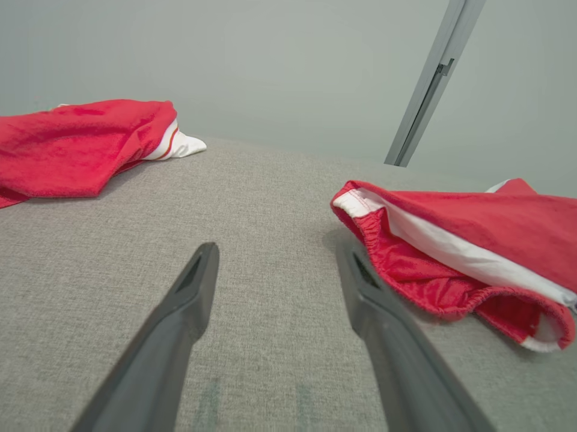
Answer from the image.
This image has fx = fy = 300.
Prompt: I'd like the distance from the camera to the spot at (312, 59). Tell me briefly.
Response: Depth: 0.596 m.

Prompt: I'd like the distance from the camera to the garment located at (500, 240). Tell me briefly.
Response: Depth: 0.200 m.

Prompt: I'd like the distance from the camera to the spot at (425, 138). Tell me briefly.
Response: Depth: 0.713 m.

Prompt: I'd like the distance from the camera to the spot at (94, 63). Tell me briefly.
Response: Depth: 0.588 m.

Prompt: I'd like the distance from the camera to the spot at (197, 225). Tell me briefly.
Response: Depth: 0.240 m.

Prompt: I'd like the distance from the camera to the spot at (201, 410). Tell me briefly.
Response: Depth: 0.143 m.

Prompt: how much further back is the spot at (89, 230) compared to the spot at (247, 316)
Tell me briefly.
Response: 0.034 m farther.

